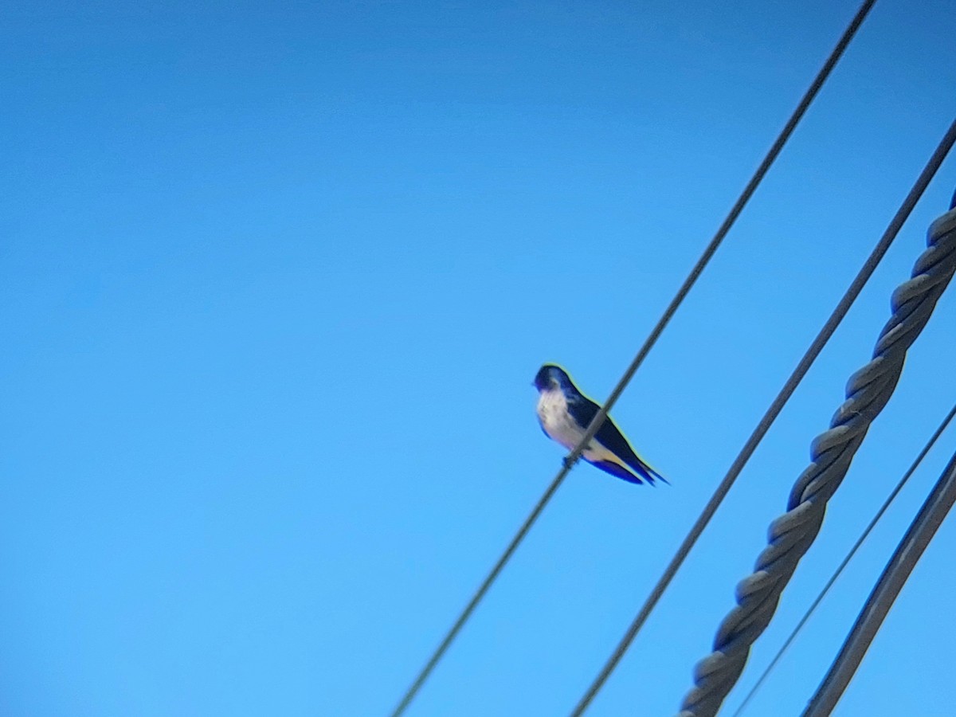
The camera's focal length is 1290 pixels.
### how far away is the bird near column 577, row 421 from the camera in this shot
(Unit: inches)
Looking through the camera, the bird near column 577, row 421 is about 38.2 inches away.

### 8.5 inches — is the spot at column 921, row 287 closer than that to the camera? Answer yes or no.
No

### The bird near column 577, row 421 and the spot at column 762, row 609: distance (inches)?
distance from the bird near column 577, row 421 to the spot at column 762, row 609 is roughly 21.1 inches

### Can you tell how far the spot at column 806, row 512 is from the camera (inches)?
In this image, the depth of the spot at column 806, row 512 is roughly 17.1 inches.

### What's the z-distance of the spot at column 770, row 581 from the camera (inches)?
The depth at the spot at column 770, row 581 is 17.1 inches.

